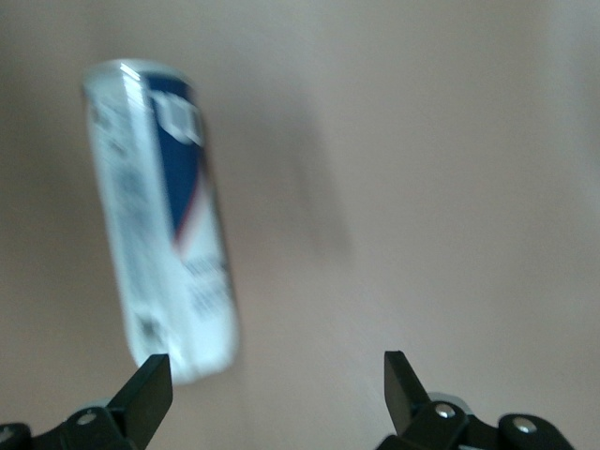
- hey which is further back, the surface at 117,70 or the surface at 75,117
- The surface at 75,117.
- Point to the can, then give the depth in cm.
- 165,225, 22 cm
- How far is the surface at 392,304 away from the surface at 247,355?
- 13 cm.
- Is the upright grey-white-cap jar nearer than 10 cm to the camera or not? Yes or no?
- Can't see any upright grey-white-cap jar.
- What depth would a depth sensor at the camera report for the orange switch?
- Not found.
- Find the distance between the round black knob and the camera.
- Not in view.
